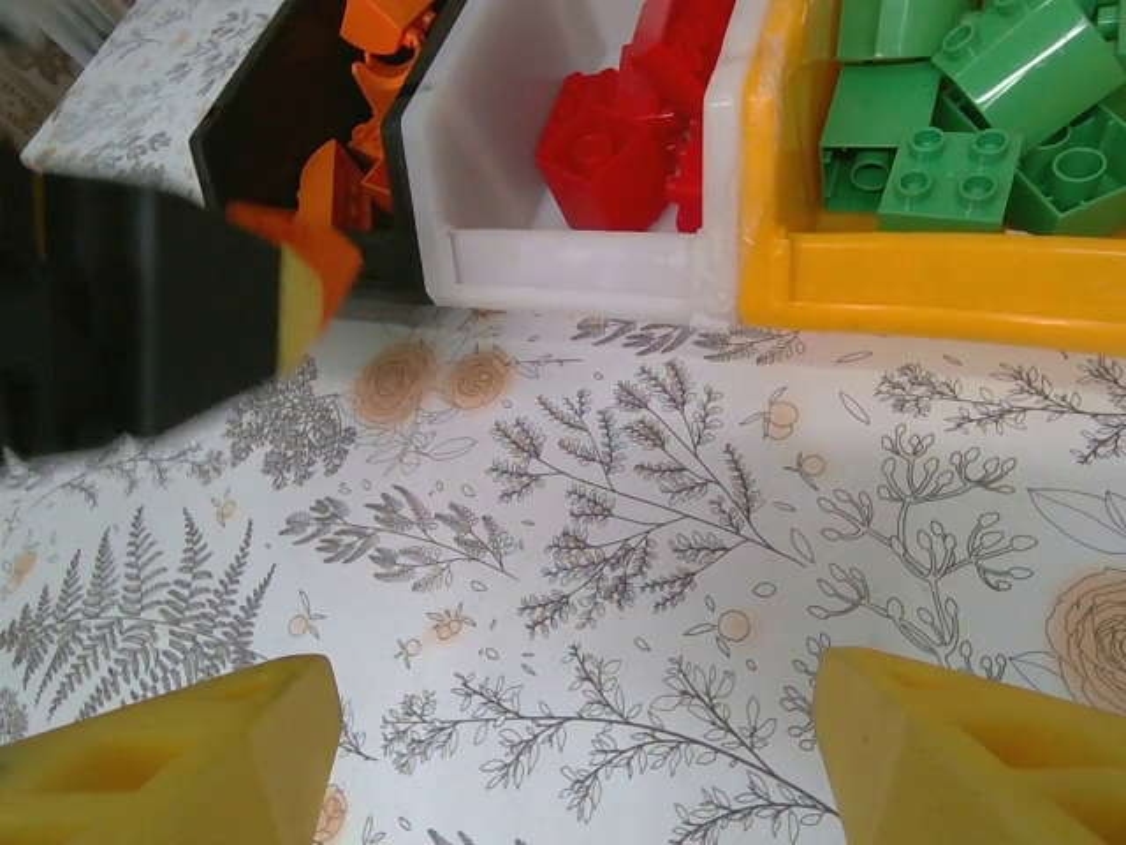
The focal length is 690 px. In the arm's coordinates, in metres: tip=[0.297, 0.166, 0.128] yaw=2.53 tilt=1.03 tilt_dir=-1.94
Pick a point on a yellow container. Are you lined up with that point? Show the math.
Yellow container: at (822, 271)
Where the gripper would land, going straight down: (731, 756)
Gap right in the picture ~ 0.050 m
Gap up in the picture ~ 0.118 m
Picture right, in the arm's axes = (cos(yaw), sin(yaw)) = (cos(2.53), sin(2.53)) = (-0.819, 0.574)
Picture up, in the arm's axes = (-sin(yaw), cos(yaw)) = (-0.574, -0.819)
Move = gap right * picture right + gap up * picture up = 0.050 * (-0.819, 0.574) + 0.118 * (-0.574, -0.819) = (-0.109, -0.068) m
Target = tip + move = (0.297, 0.166) + (-0.109, -0.068) = (0.188, 0.098) m
Distance to move = sqrt((-0.109)**2 + (-0.068)**2) = 0.128 m
Lined up (within 0.02 m)? 0.128 >= 0.02, so no
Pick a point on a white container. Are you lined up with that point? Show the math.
White container: at (498, 245)
Where the gripper would land, going straight down: (731, 756)
Gap right in the picture ~ -0.050 m
Gap up in the picture ~ 0.162 m
Picture right, in the arm's axes = (cos(yaw), sin(yaw)) = (cos(2.53), sin(2.53)) = (-0.819, 0.574)
Picture up, in the arm's axes = (-sin(yaw), cos(yaw)) = (-0.574, -0.819)
Move = gap right * picture right + gap up * picture up = -0.050 * (-0.819, 0.574) + 0.162 * (-0.574, -0.819) = (-0.052, -0.161) m
Target = tip + move = (0.297, 0.166) + (-0.052, -0.161) = (0.245, 0.005) m
Distance to move = sqrt((-0.052)**2 + (-0.161)**2) = 0.169 m
Lined up (within 0.02 m)? 0.169 >= 0.02, so no
